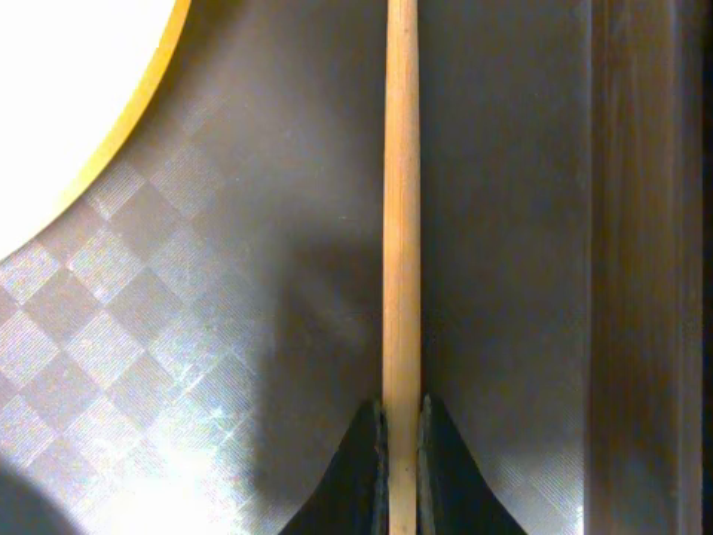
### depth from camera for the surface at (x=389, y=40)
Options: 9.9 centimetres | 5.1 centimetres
9.9 centimetres

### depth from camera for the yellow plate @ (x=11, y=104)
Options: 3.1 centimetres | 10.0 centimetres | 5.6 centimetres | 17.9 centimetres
10.0 centimetres

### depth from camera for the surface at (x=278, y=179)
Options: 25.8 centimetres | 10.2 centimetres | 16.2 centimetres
10.2 centimetres

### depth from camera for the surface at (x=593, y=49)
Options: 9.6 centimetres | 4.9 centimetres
9.6 centimetres

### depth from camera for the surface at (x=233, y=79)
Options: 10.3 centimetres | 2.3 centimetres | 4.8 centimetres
10.3 centimetres

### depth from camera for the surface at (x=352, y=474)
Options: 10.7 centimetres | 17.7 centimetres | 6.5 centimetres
6.5 centimetres

